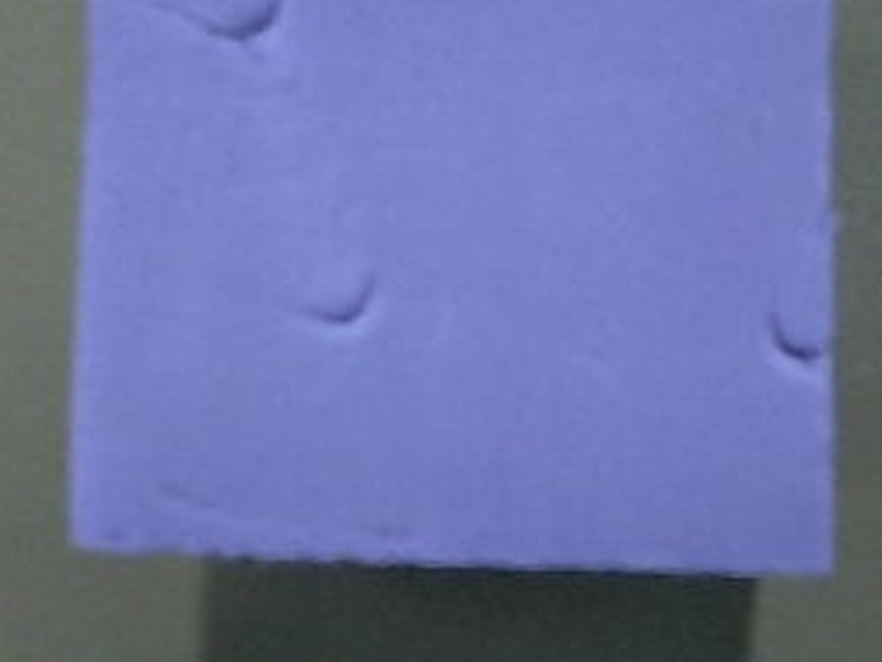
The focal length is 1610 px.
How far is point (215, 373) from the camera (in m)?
0.13
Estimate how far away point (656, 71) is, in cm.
12.9
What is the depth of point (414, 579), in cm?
18.8
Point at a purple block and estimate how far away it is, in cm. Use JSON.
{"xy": [460, 120], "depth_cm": 13.0}
